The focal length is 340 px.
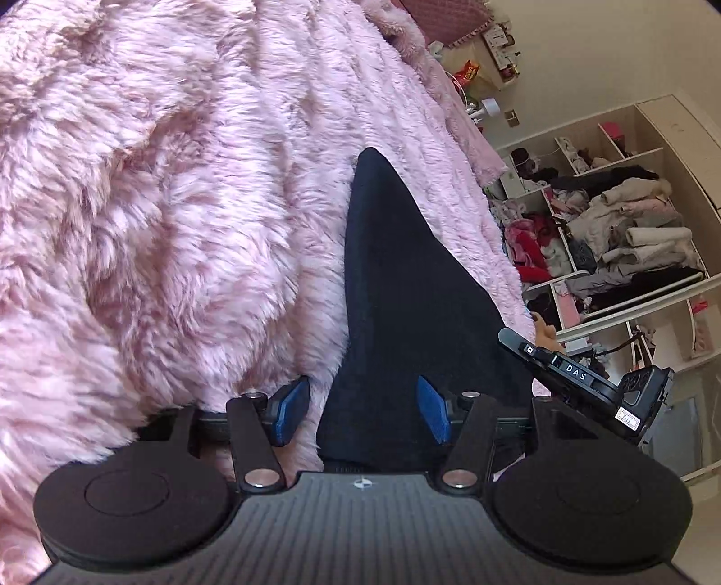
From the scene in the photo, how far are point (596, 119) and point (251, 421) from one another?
3372mm

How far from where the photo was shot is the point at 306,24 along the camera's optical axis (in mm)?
201

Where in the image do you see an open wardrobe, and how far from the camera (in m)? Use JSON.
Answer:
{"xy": [630, 233], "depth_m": 1.628}

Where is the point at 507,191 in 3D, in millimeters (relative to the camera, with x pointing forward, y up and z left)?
(2518, 897, -1210)

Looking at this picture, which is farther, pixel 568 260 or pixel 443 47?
pixel 568 260

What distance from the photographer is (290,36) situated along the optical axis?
16.2cm

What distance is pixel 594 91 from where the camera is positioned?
189.8cm

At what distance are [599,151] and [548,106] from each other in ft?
2.553

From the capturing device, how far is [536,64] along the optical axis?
181.9 cm

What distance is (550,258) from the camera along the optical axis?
6.813ft

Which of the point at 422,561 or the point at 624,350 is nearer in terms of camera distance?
the point at 422,561

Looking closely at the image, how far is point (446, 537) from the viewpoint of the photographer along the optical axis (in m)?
0.047

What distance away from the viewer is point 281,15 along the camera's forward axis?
16.0 cm

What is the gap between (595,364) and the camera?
1.943 metres

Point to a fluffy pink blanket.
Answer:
(158, 202)

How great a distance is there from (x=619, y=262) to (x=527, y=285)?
726mm

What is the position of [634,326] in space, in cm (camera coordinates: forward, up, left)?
(169.8, -17.5, -181.6)

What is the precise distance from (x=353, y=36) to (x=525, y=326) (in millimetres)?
536

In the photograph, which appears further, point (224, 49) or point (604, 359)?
point (604, 359)
